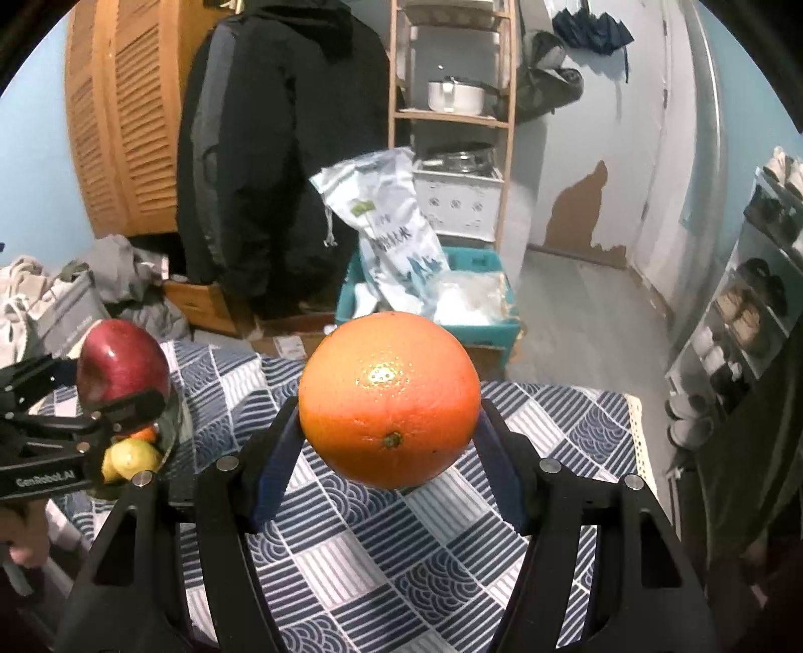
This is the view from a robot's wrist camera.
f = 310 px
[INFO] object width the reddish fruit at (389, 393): 0.059 m
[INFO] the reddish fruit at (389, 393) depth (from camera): 0.088 m
